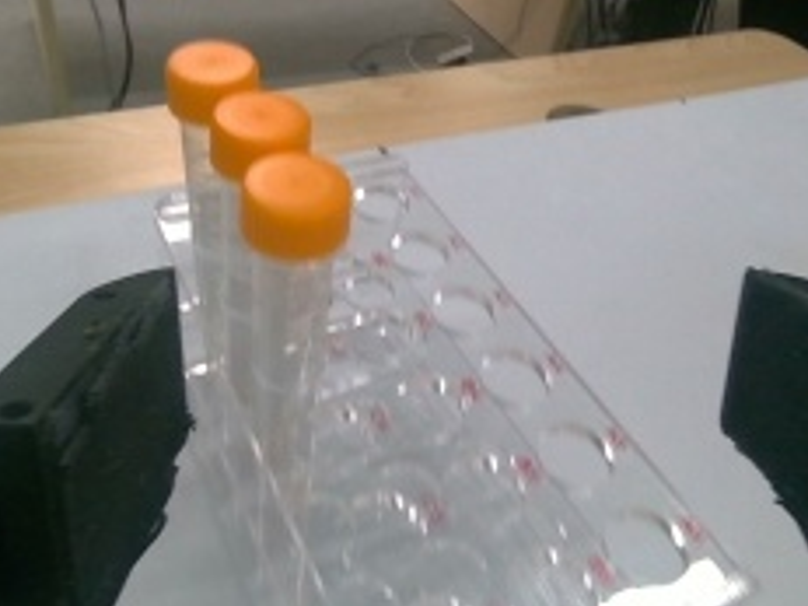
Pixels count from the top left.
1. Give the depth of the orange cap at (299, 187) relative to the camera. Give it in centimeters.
14.0 cm or so.
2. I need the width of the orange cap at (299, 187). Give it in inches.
Looks like 0.8 in.
